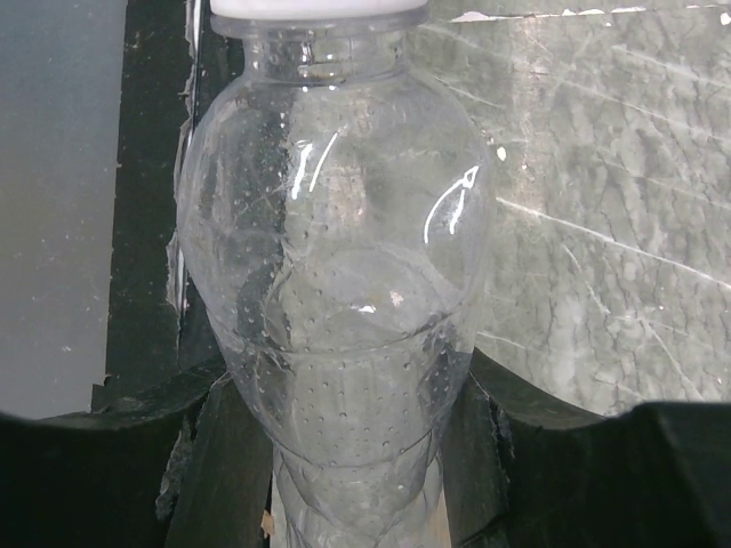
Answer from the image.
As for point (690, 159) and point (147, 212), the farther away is point (147, 212).
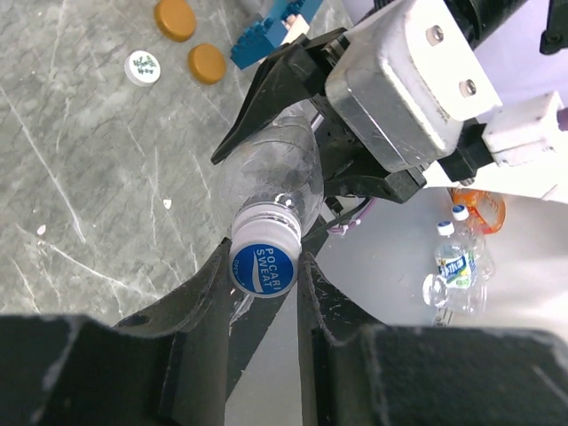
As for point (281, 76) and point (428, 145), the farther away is point (281, 76).
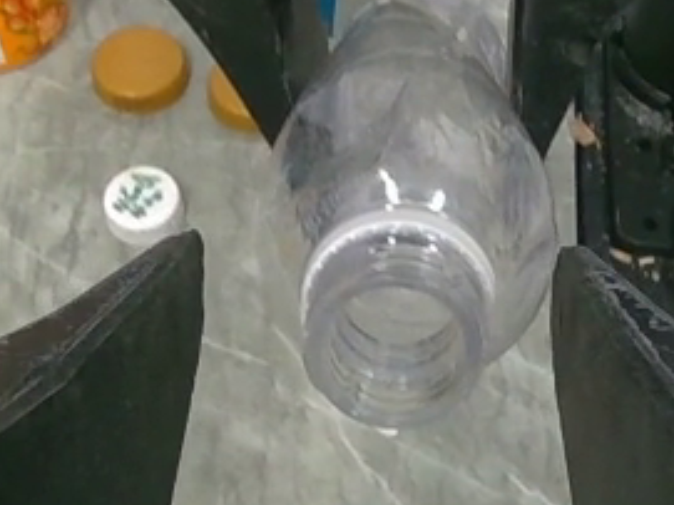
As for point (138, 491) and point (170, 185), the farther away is point (170, 185).
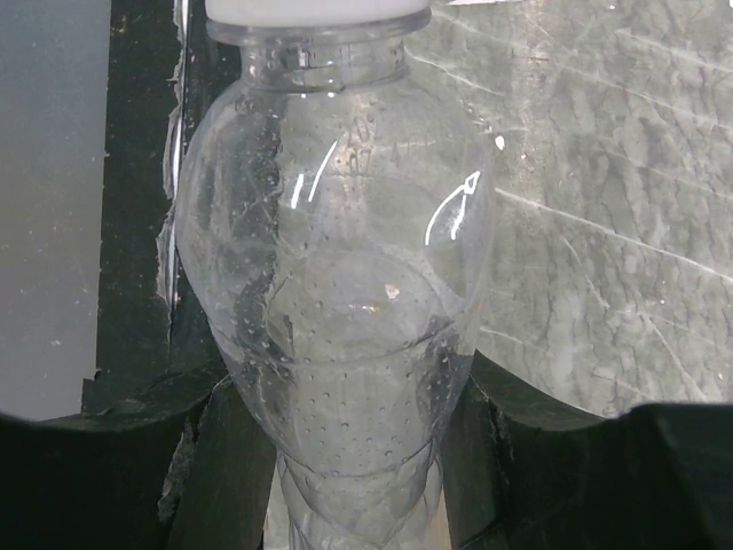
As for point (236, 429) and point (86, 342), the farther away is point (86, 342).
